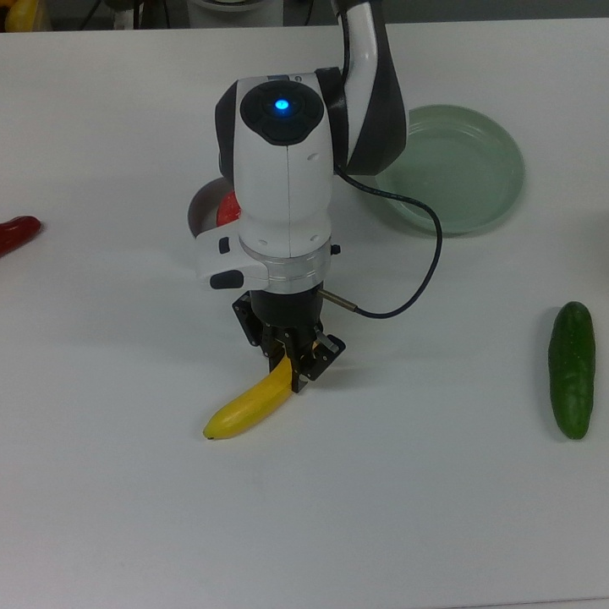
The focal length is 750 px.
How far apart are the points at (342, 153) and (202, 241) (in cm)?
15.6
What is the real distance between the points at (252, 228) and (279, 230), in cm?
2.9
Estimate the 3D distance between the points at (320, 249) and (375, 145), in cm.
11.1
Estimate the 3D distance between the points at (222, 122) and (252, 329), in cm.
24.4
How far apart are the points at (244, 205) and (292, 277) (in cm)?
8.4
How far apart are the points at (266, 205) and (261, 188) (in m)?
0.018
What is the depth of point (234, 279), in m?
0.698
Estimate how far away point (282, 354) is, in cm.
85.6
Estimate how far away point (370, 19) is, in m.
0.686
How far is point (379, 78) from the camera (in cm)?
68.9
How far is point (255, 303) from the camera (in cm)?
74.6
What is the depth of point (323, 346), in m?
0.772
